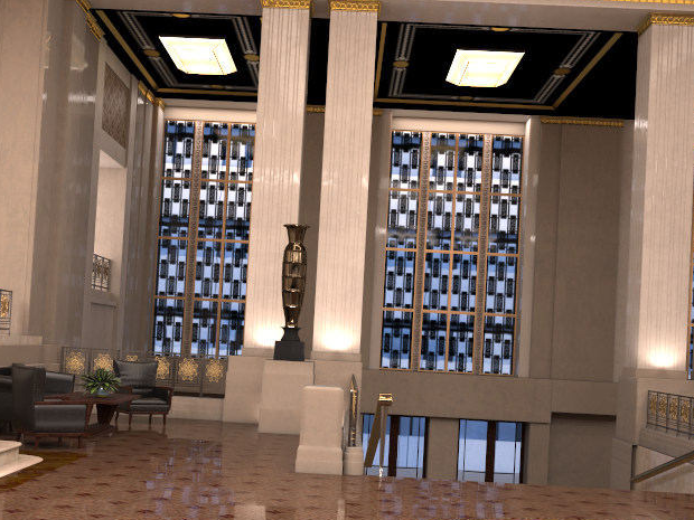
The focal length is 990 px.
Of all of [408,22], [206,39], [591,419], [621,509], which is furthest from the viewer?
[591,419]

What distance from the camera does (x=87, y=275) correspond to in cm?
1692

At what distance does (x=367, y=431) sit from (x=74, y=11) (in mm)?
10782

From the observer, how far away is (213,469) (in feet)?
29.6

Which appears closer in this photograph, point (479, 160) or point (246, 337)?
point (246, 337)

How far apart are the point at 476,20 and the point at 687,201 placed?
13.9 feet

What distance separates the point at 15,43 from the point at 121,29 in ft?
11.3

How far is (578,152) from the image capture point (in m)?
21.5

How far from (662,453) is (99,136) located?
418 inches

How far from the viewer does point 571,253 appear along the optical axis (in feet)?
70.1

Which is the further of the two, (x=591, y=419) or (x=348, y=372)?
(x=591, y=419)

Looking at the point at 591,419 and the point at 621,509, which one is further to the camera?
the point at 591,419

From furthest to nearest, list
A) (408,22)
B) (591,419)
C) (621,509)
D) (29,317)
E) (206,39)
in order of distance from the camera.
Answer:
(591,419)
(206,39)
(408,22)
(29,317)
(621,509)

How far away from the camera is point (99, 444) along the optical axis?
10.5 meters

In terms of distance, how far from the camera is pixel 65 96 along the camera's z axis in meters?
14.8

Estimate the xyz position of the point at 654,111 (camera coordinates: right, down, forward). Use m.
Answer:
(4.53, -2.18, 14.82)

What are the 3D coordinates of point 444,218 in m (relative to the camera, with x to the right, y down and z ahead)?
(2.17, -0.91, 22.09)

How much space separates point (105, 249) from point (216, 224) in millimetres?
3292

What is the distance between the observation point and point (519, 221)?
2208 centimetres

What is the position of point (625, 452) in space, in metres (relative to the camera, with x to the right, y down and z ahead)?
(4.05, 2.81, 14.39)

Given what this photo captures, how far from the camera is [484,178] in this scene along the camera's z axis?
72.6 ft

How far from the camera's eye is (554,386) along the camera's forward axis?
20786 mm

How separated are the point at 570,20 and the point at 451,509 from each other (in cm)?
1001
